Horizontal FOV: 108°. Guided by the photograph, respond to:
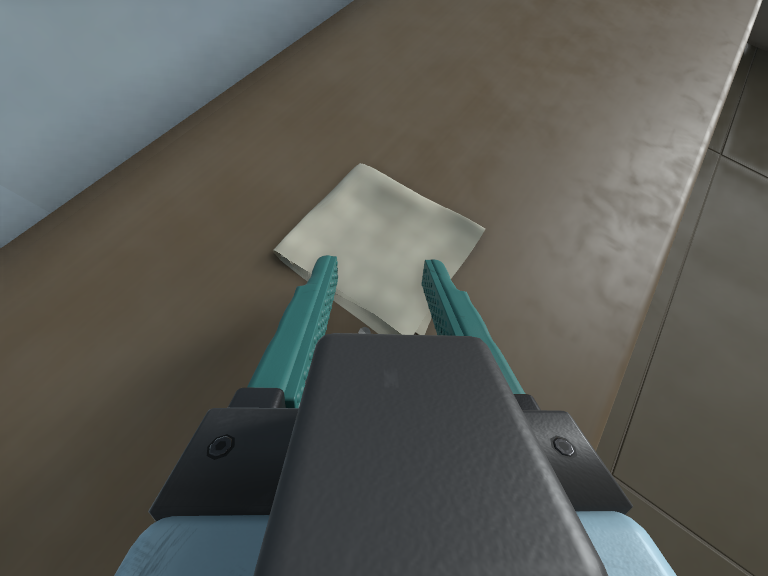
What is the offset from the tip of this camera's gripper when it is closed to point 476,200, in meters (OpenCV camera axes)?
(0.075, -0.059, 0.053)

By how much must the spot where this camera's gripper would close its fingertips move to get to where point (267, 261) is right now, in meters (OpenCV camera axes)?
(-0.078, -0.008, 0.024)

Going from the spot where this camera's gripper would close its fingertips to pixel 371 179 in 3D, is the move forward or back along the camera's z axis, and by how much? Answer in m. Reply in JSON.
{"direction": "forward", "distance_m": 0.045}

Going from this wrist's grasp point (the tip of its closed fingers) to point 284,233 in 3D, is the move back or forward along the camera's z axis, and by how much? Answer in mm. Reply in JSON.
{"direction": "forward", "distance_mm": 32}

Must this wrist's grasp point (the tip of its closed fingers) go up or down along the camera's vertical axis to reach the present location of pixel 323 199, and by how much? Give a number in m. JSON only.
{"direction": "up", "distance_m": 0.055}

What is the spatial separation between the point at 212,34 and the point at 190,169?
0.104 meters

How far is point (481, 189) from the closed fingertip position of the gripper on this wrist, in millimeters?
121

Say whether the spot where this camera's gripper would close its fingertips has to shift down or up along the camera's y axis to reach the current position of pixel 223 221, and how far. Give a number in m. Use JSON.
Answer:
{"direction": "up", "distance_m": 0.037}

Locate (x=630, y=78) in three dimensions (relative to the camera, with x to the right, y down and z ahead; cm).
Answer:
(25.2, -21.4, 28.6)

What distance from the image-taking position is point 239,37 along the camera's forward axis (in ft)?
0.756

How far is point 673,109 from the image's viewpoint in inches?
10.79

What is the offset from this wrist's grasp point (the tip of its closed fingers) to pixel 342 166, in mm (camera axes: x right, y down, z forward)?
(-31, -87, 56)

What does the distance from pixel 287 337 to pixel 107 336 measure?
0.153m

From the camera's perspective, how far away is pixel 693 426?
45.5cm

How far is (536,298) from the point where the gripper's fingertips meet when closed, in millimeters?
114

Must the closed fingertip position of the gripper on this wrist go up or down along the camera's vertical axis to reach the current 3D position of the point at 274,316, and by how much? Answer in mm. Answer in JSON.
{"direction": "down", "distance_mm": 29}

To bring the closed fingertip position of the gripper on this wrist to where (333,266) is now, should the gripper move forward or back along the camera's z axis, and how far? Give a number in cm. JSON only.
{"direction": "back", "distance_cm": 1.8}

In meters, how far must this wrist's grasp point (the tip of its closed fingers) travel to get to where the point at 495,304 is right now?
0.085

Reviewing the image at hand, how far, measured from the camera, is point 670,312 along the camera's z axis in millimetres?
522

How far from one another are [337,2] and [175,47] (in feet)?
0.593
